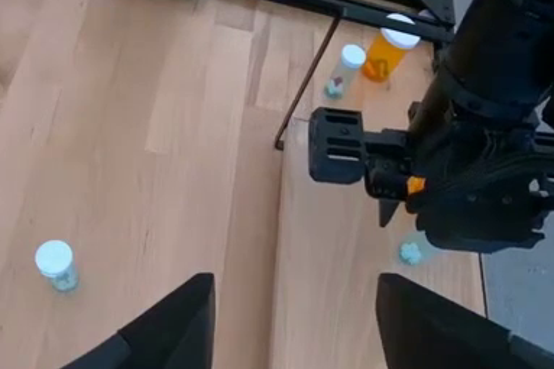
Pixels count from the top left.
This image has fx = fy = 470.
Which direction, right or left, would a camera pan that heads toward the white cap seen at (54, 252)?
left
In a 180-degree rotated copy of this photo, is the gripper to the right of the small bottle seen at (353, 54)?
yes
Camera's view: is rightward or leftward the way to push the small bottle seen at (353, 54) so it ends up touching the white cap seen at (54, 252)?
leftward
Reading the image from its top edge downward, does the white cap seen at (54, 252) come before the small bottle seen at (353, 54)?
no
